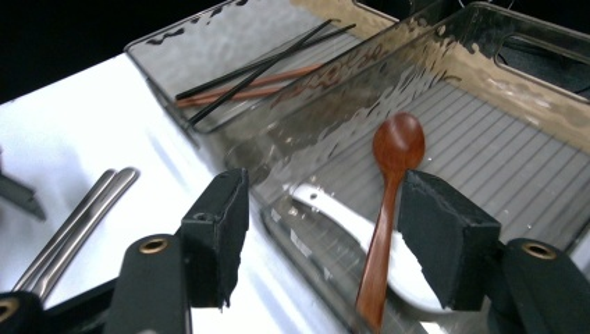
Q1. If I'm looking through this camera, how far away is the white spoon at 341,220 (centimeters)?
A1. Around 21.2 cm.

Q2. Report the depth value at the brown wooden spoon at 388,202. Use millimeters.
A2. Around 212 mm.

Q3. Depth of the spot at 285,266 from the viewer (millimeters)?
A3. Around 213 mm.

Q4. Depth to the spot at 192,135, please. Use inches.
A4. Around 8.7 in.

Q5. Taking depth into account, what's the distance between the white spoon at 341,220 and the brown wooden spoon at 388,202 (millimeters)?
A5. Around 36 mm.

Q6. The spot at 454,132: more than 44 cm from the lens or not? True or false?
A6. False.

